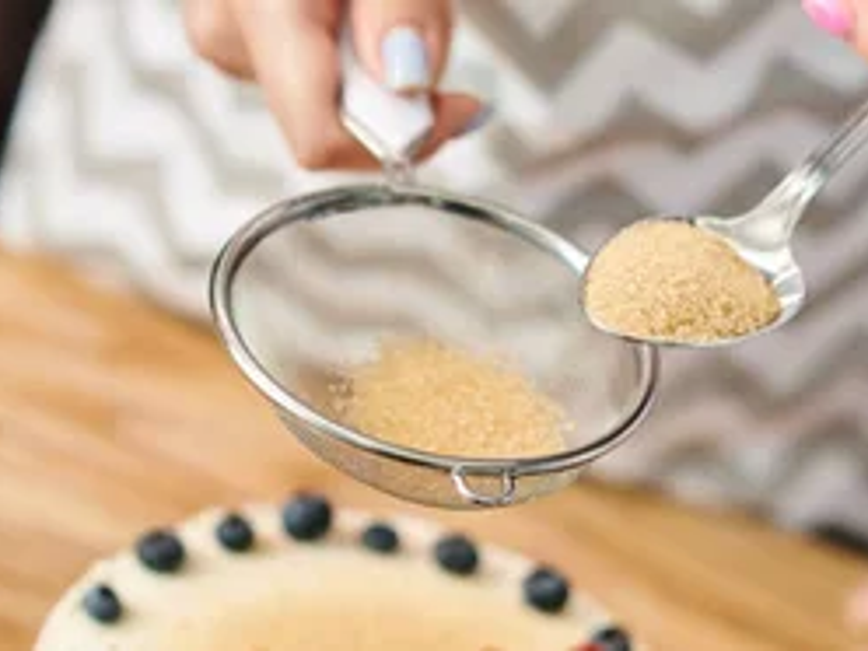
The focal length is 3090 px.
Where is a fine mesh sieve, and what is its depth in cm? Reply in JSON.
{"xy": [428, 292], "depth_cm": 80.7}
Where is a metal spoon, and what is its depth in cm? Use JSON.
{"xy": [799, 194], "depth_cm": 75.5}
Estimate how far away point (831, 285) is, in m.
0.93
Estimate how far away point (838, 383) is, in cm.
95.7
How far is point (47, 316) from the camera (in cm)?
92.5
